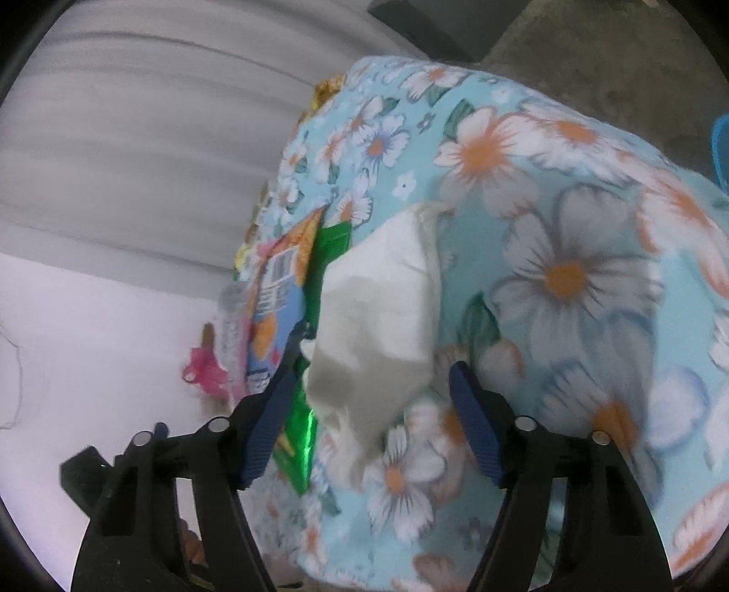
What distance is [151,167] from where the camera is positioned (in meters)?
0.81

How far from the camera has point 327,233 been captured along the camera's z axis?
0.848 feet

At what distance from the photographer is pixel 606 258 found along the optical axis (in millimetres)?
84

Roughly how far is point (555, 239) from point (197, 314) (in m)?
1.34

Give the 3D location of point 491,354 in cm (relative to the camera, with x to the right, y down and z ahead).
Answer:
(5.5, 2.5, 12.1)

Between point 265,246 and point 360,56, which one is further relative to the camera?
point 360,56

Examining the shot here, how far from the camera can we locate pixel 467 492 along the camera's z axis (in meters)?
0.11

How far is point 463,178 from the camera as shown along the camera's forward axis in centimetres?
14.7

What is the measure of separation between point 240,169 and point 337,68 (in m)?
0.57

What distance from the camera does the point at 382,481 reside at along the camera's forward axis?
0.15m

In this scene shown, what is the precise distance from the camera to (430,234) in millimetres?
153

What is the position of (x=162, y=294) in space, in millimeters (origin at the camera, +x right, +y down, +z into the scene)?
(-917, -21, 993)

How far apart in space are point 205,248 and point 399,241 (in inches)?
51.88

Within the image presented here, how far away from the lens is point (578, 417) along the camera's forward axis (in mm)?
82

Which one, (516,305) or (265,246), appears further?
(265,246)

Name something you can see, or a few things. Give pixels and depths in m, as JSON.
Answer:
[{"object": "crumpled tissue", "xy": [378, 319], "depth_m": 0.149}]

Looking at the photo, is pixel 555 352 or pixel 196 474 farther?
pixel 555 352

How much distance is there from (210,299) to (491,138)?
1354mm
